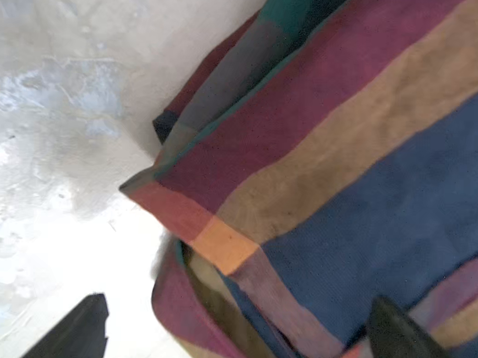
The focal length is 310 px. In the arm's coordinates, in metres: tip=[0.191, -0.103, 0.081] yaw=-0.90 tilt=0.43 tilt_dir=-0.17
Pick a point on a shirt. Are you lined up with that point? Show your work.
Shirt: pixel (385, 137)
Where the gripper would land: (201, 242)
Error right in the picture ≈ 0.079 m
Error up in the picture ≈ 0.042 m
Picture right, in the arm's axes = (cos(yaw), sin(yaw)) = (cos(-0.90), sin(-0.90)) = (0.622, -0.783)
Picture up, in the arm's axes = (-sin(yaw), cos(yaw)) = (0.783, 0.622)
Move = error right × picture right + error up × picture up = 0.079 × (0.622, -0.783) + 0.042 × (0.783, 0.622) = (0.082, -0.036) m
Goal = tip + move = (0.191, -0.103) + (0.082, -0.036) = (0.273, -0.139) m
Distance to move = √(0.082² + (-0.036)²) = 0.090 m
Lined up (within 0.02 m)? 0.090 ≥ 0.02, so no
